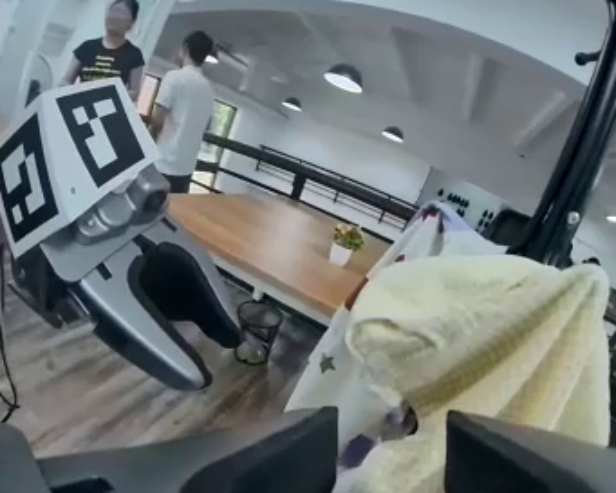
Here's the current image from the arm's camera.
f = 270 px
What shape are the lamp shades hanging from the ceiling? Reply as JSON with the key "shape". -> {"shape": "dome"}
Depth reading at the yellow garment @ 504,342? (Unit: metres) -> Estimated at 0.11 m.
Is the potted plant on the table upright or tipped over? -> The potted plant is standing upright.
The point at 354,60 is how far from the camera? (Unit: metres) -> 4.93 m from the camera.
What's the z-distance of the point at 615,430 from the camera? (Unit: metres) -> I'd say 0.62 m.
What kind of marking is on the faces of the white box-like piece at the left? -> black and white square marker patterns
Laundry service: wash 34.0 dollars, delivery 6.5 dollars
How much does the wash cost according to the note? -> 34.0 dollars
